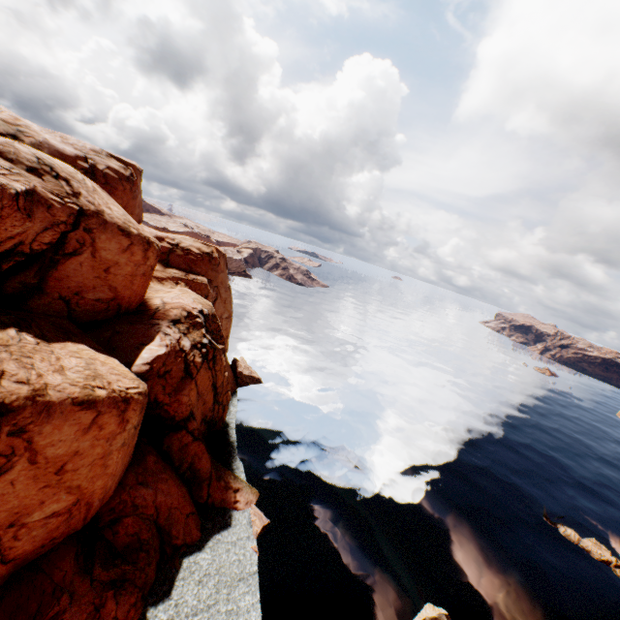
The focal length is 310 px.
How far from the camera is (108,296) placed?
27922 mm

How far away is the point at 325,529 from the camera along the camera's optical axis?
30.9 meters

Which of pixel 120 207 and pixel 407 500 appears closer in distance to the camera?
pixel 120 207

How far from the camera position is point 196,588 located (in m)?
21.9

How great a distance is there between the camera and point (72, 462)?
18.0m

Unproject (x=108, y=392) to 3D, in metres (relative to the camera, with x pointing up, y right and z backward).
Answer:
(-5.24, -12.71, -19.59)

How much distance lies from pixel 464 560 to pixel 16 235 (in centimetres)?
4843

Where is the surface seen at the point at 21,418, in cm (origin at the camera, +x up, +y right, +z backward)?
(-550, -1455, -1565)

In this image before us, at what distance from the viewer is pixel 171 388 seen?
27.5m

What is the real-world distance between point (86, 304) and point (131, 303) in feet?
13.0

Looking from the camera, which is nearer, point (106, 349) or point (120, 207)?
point (106, 349)

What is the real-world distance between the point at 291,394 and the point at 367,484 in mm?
19257

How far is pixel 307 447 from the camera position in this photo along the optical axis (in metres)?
41.7

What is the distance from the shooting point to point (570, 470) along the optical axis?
57.1 meters

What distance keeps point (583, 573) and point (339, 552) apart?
30105 mm

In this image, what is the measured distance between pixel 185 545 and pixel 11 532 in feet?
37.7

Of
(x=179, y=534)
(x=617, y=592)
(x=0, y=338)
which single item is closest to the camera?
(x=0, y=338)

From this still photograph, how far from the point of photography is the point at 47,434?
657 inches

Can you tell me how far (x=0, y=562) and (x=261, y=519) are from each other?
18738mm

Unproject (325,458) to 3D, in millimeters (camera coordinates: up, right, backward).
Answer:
(-19502, 2096, -40656)

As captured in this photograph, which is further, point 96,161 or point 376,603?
point 96,161

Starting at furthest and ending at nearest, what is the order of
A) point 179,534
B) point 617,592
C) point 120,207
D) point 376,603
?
point 617,592
point 120,207
point 376,603
point 179,534

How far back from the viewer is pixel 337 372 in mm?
67375
